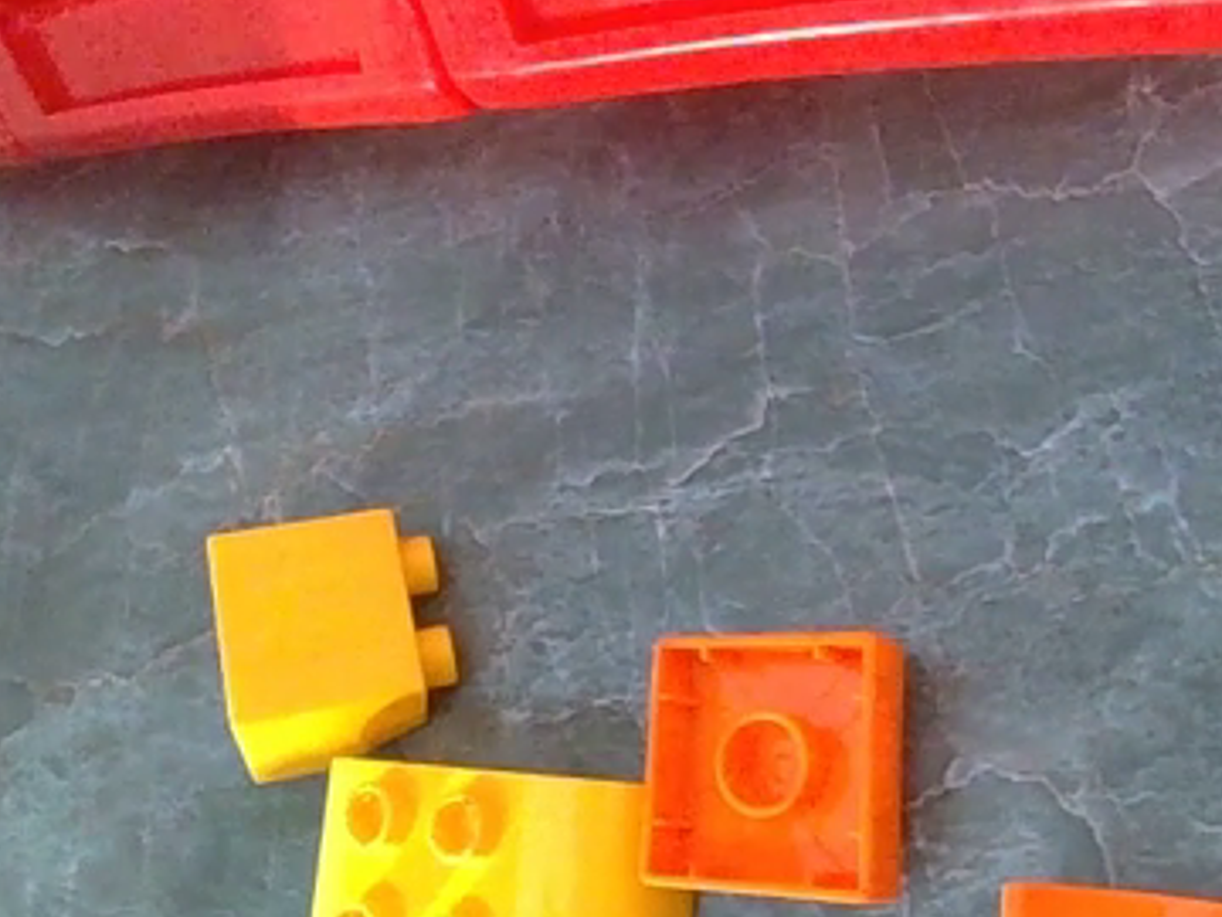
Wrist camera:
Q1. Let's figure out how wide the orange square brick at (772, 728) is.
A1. about 3.3 centimetres

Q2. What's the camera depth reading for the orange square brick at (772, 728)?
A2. about 17.0 centimetres

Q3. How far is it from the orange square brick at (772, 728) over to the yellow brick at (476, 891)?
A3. about 4.5 centimetres

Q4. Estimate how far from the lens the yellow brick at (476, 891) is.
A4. about 17.6 centimetres

